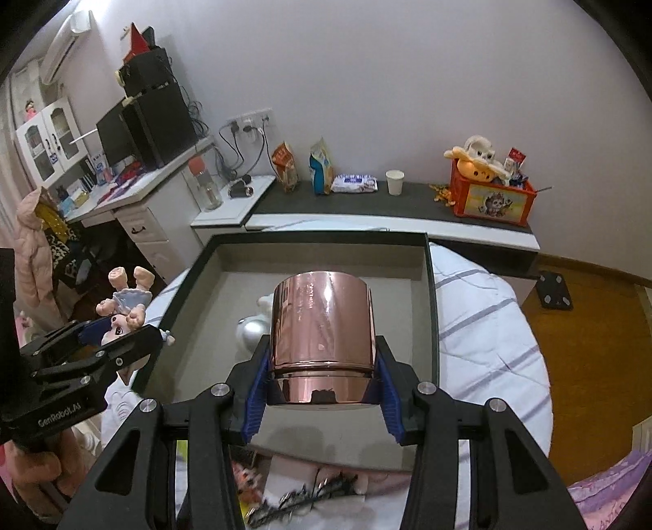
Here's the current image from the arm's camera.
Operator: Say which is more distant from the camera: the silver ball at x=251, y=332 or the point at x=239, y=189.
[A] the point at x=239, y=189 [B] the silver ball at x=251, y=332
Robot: [A]
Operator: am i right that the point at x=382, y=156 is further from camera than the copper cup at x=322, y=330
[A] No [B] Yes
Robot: [B]
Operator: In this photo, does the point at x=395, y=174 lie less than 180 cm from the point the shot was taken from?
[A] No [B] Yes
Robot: [B]
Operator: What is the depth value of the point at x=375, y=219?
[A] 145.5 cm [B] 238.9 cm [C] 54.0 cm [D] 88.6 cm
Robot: [D]
